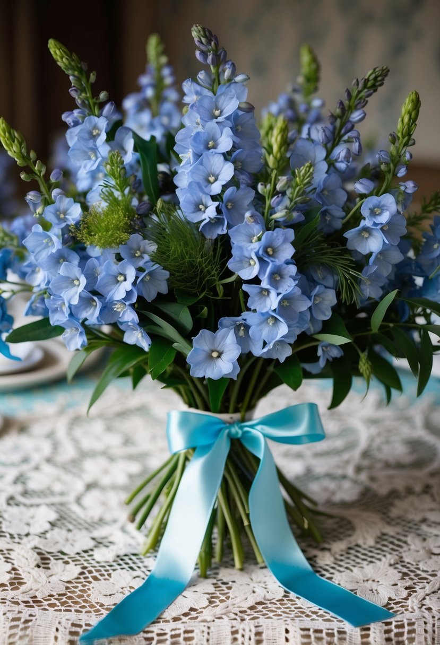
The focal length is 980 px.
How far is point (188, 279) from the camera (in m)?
0.68
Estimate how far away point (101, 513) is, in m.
0.80
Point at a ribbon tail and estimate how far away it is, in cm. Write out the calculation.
Location: (289, 549)
Edge pixels: (241, 437), (353, 625)
Size in the image = √((353 − 241)² + (625 − 437)²) = 219 px
Real size ≈ 16.3 cm
Distance from the camera = focal length × real size / size in the image = 980 × 16.3 / 219 = 72.9 cm
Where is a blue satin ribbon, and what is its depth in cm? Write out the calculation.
Location: (260, 519)
Edge pixels: (89, 641), (314, 406)
Size in the image = √((314 − 89)² + (641 − 406)²) = 325 px
Real size ≈ 24.2 cm
Distance from the camera = focal length × real size / size in the image = 980 × 24.2 / 325 = 73.0 cm
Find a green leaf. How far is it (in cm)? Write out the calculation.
Location: (148, 165)
Edge pixels: (141, 137), (155, 203)
Size in the image = √((155 − 141)² + (203 − 137)²) = 67 px
Real size ≈ 5.0 cm
Distance from the camera = focal length × real size / size in the image = 980 × 5.0 / 67 = 73.1 cm
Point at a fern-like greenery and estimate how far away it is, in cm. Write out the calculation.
Location: (184, 251)
Edge pixels: (157, 203), (208, 289)
Size in the image = √((208 − 157)² + (289 − 203)²) = 100 px
Real size ≈ 6.9 cm
Distance from the camera = focal length × real size / size in the image = 980 × 6.9 / 100 = 67.6 cm
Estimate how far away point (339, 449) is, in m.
0.93
